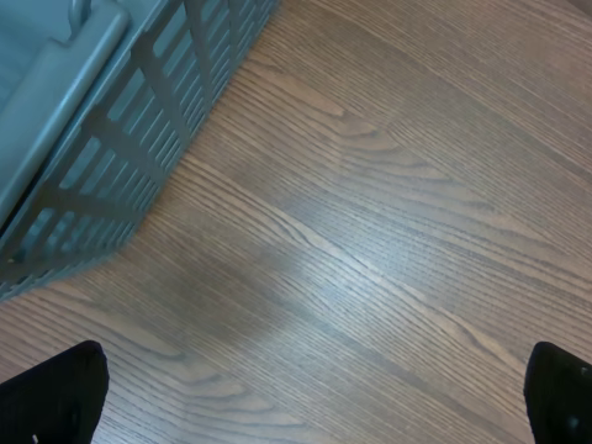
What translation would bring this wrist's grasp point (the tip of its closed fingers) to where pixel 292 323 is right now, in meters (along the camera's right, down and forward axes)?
(-0.005, 0.064, 0.290)

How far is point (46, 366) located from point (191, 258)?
0.309 metres

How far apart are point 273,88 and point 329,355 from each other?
27.0 centimetres

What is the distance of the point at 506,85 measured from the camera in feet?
1.394

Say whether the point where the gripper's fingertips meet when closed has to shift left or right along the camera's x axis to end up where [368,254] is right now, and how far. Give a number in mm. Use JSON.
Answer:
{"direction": "right", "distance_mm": 70}

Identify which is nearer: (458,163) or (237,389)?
(237,389)

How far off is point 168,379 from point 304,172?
0.233m

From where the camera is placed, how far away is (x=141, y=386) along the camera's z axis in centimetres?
37.0

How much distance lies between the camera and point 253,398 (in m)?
0.377

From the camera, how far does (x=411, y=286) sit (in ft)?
1.305

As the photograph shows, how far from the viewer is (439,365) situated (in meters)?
0.394

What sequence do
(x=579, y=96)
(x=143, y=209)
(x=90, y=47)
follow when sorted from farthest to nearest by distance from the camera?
1. (x=579, y=96)
2. (x=143, y=209)
3. (x=90, y=47)

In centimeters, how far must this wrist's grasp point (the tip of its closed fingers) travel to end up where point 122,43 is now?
13.0

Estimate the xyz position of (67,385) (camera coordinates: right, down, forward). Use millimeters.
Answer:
(-44, 31, 78)

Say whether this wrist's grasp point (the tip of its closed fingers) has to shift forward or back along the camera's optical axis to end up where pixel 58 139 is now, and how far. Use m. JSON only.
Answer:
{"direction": "forward", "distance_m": 0.048}

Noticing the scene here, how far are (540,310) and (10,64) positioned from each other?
565 mm

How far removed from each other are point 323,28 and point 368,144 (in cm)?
12.9

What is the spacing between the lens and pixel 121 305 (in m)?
0.374

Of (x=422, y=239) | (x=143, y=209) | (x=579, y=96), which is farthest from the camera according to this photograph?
(x=579, y=96)

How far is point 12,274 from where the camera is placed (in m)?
0.172

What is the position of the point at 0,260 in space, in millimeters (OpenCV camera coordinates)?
(-112, 15, 154)

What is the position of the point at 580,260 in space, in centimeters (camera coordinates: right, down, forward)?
(30.5, 4.2, 41.6)

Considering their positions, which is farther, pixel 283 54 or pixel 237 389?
pixel 283 54

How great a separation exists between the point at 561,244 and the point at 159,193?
418mm

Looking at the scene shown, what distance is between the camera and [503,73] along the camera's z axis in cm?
42.6

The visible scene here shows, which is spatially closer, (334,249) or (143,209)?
(143,209)

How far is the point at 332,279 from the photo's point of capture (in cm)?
39.2
